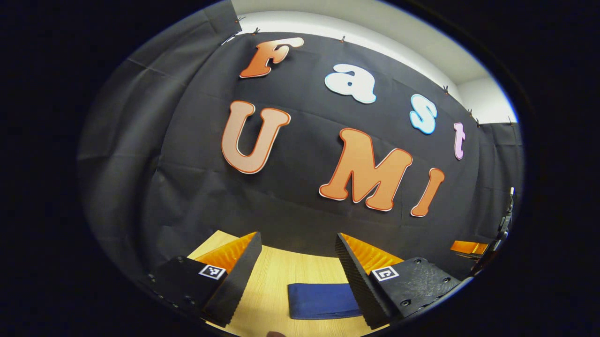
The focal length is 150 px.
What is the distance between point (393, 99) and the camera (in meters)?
0.434

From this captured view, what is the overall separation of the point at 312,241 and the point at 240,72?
963 mm

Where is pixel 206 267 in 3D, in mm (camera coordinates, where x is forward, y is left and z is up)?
(62, 59, -69)

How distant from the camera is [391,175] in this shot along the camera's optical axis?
0.536m

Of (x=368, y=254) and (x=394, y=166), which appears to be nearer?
(x=368, y=254)

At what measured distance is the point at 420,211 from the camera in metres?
0.561

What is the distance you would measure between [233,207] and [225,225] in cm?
13.7

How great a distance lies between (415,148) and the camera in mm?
497

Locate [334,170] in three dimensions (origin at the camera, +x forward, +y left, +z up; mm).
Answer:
(556, -136, 4)

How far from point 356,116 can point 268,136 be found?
34.1 cm

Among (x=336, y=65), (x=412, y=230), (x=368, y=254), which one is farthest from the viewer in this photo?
(x=412, y=230)

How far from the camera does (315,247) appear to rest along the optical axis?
0.649m

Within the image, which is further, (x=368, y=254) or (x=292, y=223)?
(x=292, y=223)

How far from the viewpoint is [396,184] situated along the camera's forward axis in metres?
0.542

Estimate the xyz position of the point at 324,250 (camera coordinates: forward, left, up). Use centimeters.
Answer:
(65.1, -12.6, -45.2)

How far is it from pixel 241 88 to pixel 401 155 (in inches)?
29.61

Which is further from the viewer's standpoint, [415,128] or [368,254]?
[415,128]

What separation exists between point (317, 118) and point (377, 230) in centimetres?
62.6

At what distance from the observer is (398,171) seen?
527 mm

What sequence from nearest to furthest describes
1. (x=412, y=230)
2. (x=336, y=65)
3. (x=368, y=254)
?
(x=368, y=254)
(x=336, y=65)
(x=412, y=230)

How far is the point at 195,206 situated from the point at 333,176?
0.653 meters

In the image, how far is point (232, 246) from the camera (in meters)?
0.108

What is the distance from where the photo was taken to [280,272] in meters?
0.500
